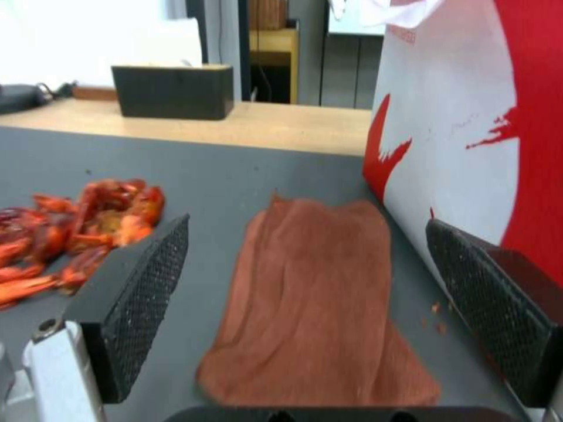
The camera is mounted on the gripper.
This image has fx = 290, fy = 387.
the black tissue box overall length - 241 millimeters
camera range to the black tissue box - 588 millimeters
